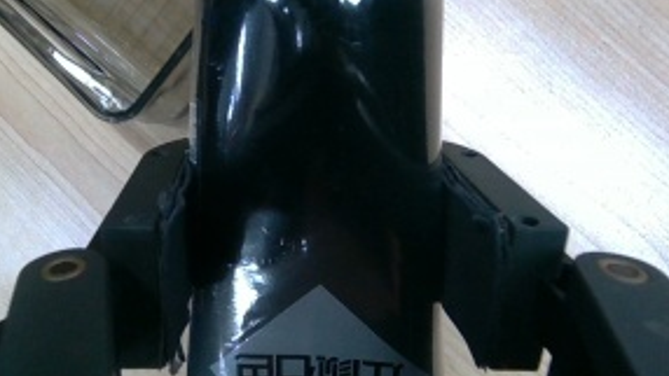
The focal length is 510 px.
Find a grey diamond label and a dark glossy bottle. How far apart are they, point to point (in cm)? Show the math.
Grey diamond label: pixel (316, 372), depth ≈ 7.7 cm
Dark glossy bottle: pixel (316, 141), depth ≈ 7.4 cm
Gap across the image ≈ 3.5 cm
Depth gap = 7.7 - 7.4 = 0.3 cm
Straight-line distance = sqrt(gap across the image^2 + depth gap^2) = sqrt(3.5^2 + 0.3^2) = 3.5 cm
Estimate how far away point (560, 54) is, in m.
0.20
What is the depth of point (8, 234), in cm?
24.6
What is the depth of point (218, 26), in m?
0.08
